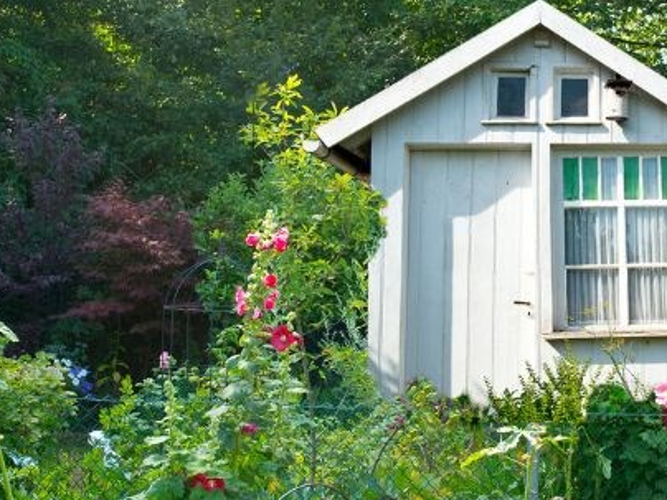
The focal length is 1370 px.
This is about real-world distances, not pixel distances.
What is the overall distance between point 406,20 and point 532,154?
301 inches

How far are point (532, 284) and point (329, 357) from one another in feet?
6.23

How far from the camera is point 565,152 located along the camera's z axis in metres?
9.95

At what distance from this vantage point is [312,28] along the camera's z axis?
1737 centimetres

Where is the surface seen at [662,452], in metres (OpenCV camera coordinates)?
(1.02, 0.63, 4.23)

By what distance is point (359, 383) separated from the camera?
25.0 ft

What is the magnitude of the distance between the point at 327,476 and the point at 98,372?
29.7ft

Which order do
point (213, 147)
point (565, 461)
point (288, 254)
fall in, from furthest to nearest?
point (213, 147), point (288, 254), point (565, 461)

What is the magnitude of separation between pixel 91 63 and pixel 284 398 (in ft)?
47.6

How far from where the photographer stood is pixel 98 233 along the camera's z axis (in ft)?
43.6

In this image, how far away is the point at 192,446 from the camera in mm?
3858

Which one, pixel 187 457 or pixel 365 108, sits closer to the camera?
pixel 187 457

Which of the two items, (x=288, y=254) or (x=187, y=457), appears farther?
(x=288, y=254)

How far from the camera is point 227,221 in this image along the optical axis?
13.0 metres

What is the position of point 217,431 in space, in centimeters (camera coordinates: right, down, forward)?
(-31, 49, 375)

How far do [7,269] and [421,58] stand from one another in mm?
6242

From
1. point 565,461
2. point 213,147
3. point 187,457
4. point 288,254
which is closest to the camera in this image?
point 187,457

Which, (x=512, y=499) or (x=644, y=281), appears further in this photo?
(x=644, y=281)

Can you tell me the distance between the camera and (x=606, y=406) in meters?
4.36

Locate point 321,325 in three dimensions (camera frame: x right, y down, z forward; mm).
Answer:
(-85, 554, 10157)

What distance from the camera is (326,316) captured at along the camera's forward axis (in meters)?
10.2

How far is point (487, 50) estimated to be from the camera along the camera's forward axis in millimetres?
9740

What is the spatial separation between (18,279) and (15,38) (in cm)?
442
